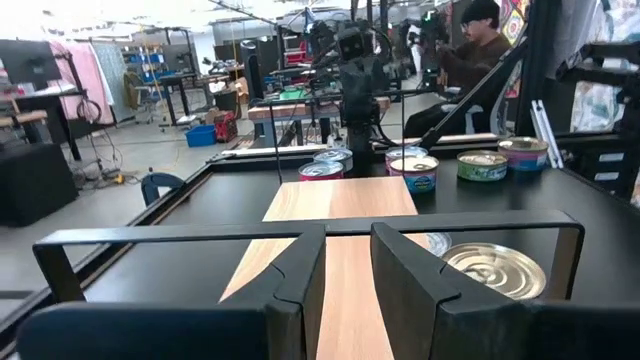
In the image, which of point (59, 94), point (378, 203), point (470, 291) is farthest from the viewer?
point (59, 94)

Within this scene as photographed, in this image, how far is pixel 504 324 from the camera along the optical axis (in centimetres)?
4.2

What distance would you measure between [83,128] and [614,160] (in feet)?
15.38

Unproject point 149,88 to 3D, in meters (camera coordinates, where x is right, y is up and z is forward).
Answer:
(-2.185, 1.206, 4.083)

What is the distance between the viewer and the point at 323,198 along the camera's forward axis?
0.47 metres

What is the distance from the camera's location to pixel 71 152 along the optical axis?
3705 mm

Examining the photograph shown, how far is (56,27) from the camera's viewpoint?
11.731 feet

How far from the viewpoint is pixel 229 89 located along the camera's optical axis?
406.4 cm

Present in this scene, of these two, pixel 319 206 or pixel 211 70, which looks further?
pixel 211 70

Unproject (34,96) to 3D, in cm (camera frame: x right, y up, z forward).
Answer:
(-298.5, 90.5, 333.3)

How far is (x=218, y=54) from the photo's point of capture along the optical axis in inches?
151.16

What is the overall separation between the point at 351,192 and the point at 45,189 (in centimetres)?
359.9

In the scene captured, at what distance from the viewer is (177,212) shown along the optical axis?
59.9 centimetres

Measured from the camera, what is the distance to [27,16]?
343.5 centimetres

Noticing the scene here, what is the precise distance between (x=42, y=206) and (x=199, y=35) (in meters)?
2.41

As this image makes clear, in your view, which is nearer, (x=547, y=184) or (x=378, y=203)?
(x=378, y=203)

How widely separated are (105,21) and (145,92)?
869mm
